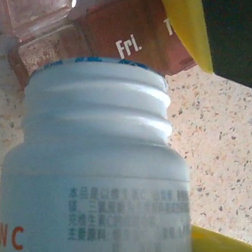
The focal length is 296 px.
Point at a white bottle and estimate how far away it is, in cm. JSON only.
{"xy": [93, 195], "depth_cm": 5.6}
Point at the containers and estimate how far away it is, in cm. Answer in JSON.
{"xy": [108, 38], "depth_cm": 11.3}
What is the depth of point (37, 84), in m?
0.068
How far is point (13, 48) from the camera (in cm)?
11.4
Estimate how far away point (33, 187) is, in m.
0.059
